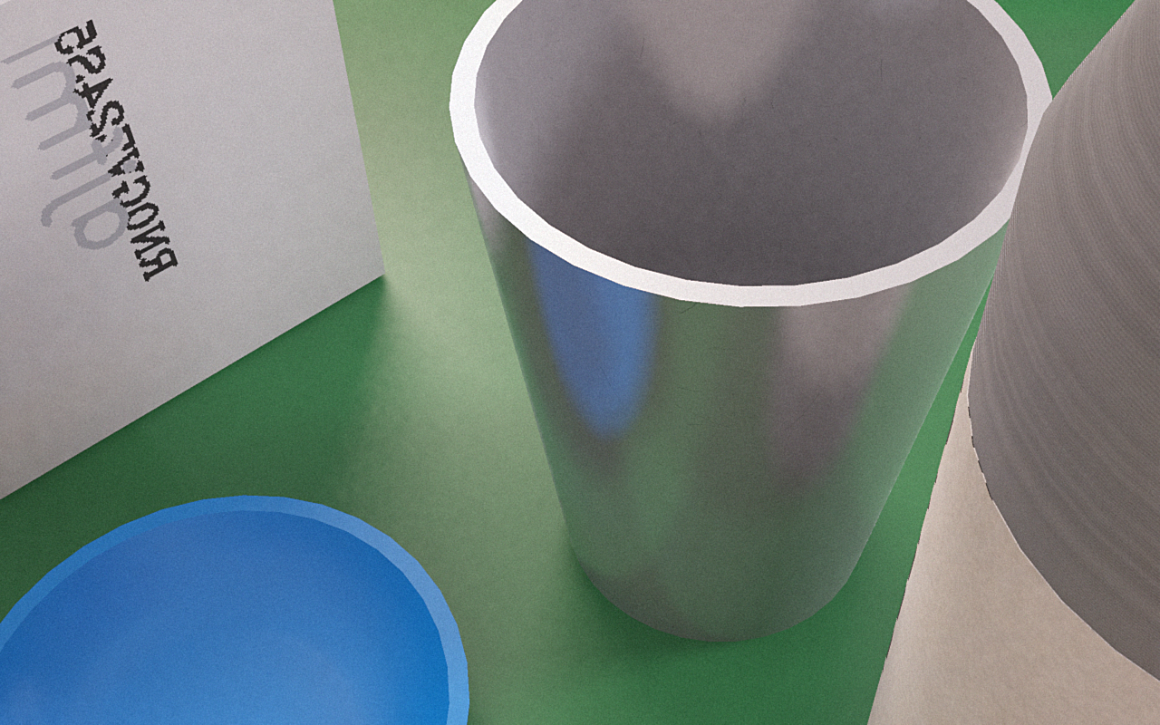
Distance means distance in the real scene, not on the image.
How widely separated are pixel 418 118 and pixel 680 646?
0.471ft

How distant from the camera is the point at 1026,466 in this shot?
4.31 inches

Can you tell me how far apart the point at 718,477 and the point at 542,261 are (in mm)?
42

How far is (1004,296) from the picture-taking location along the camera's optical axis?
0.111 metres

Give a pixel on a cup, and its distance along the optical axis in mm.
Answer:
(738,179), 233 mm

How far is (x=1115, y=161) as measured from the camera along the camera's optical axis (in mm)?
95

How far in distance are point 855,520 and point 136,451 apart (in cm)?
13.4

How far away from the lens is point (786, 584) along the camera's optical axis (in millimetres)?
222

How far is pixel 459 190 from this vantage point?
308mm

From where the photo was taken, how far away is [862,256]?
0.230 m

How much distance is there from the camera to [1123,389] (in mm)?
94

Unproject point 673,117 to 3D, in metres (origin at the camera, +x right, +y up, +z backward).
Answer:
(0.015, 0.038, -0.224)

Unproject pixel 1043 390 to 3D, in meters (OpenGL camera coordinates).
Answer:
(0.033, -0.002, -0.104)

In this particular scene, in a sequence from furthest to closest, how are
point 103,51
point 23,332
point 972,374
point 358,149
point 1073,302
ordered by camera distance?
1. point 358,149
2. point 23,332
3. point 103,51
4. point 972,374
5. point 1073,302

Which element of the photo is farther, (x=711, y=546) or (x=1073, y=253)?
(x=711, y=546)

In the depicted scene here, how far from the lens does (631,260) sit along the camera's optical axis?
24.0 cm

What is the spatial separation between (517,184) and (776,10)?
4.6 centimetres

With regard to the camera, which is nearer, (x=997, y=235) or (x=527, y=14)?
(x=997, y=235)
